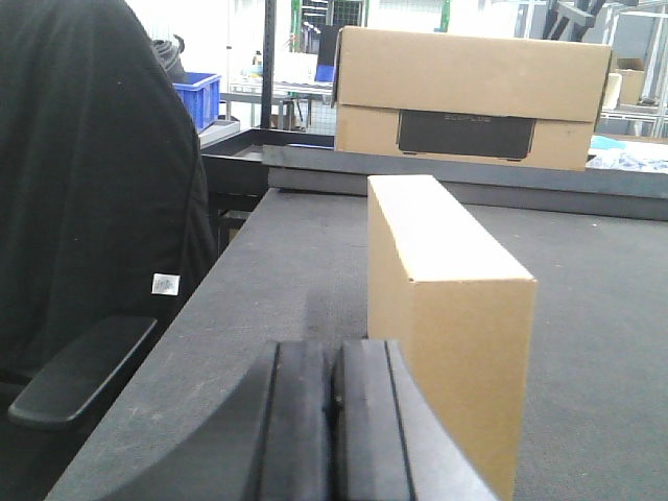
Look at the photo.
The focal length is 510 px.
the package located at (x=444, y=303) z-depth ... 21.6 cm
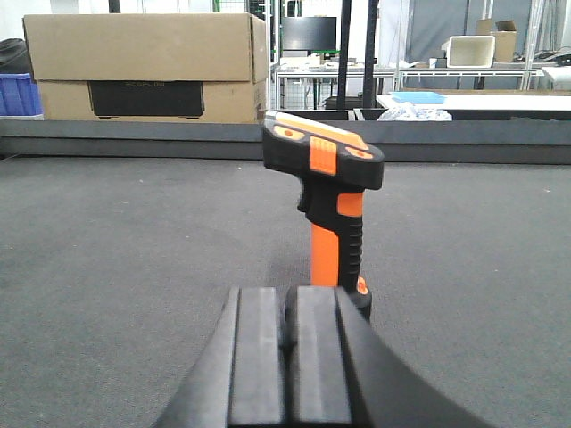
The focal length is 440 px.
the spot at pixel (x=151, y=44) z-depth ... 92.2 cm
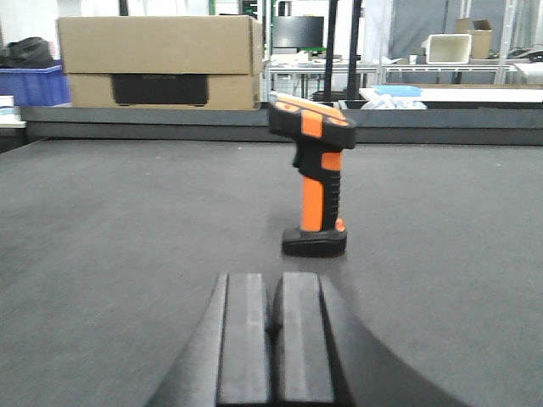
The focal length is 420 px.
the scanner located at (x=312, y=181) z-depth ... 47.0 cm
